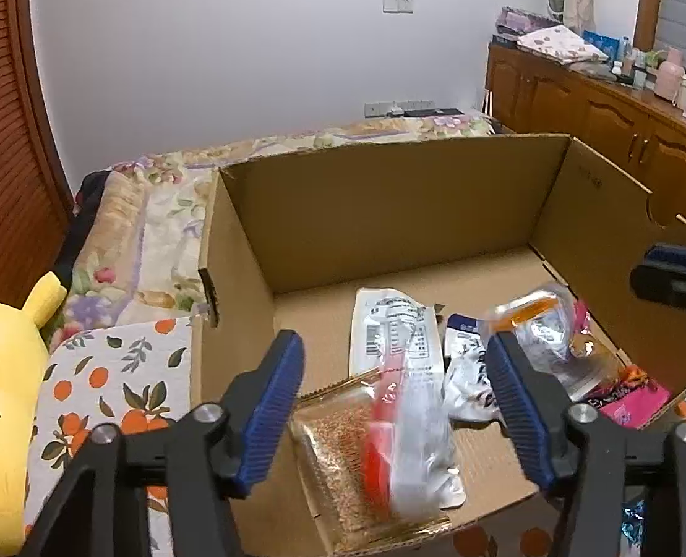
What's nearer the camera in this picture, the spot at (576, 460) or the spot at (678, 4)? spot at (576, 460)
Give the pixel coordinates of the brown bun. Can't see any brown bun.
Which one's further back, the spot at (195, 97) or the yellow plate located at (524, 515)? Not in frame.
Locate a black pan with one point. Not in view.
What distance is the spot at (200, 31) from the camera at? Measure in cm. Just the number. 146.2
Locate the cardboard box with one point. (400, 195)
